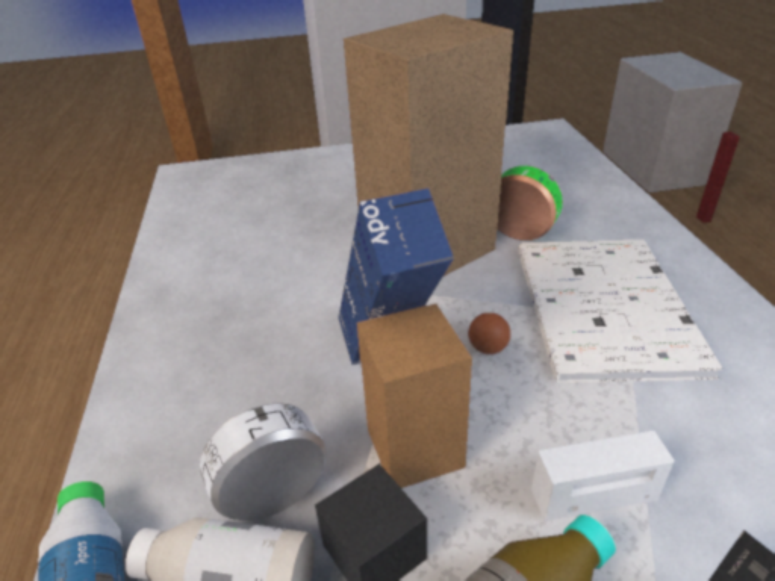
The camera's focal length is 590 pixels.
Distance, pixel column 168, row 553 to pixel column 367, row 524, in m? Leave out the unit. 0.123
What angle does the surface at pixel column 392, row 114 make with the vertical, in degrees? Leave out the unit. 0
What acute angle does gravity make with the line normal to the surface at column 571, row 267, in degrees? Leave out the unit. 0
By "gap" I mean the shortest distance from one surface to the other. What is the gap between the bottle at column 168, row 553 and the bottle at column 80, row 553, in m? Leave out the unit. 0.004
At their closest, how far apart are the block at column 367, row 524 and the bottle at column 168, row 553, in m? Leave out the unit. 0.008
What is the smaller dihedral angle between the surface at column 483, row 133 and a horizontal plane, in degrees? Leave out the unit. 90
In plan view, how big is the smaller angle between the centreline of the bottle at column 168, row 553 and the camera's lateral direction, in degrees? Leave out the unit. 10
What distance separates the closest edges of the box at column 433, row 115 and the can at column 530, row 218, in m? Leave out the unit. 0.016
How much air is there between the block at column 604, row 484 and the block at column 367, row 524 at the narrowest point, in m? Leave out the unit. 0.089
